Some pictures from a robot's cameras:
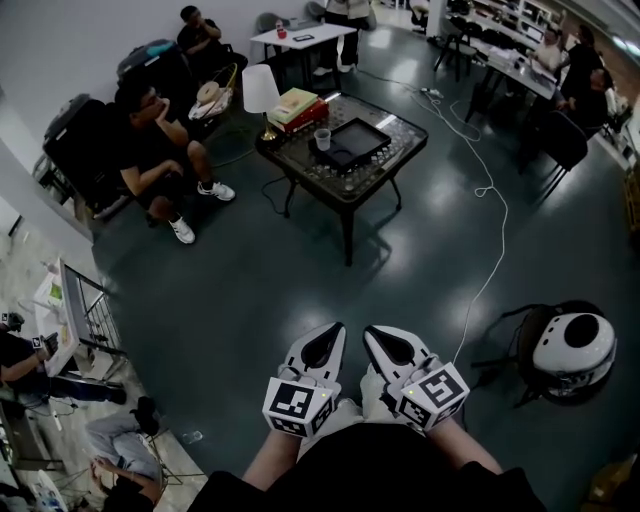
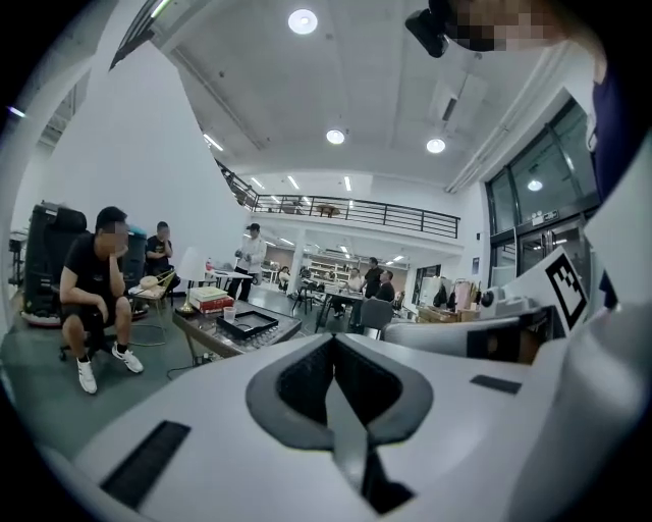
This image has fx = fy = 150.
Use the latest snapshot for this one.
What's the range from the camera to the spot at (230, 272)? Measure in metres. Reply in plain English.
Seen from the camera, the spot at (230, 272) lies at a depth of 2.03 m.
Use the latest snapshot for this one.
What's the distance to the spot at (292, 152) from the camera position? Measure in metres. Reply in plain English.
The spot at (292, 152) appears at a camera distance of 4.98 m.
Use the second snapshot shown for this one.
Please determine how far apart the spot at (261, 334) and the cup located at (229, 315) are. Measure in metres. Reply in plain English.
The 3D distance between the spot at (261, 334) and the cup located at (229, 315) comes to 0.20 m.
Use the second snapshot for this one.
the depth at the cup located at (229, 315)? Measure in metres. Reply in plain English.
Seen from the camera, the cup located at (229, 315) lies at a depth of 0.71 m.
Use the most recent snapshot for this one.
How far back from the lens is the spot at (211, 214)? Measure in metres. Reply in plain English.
The spot at (211, 214) is at a depth of 2.63 m.
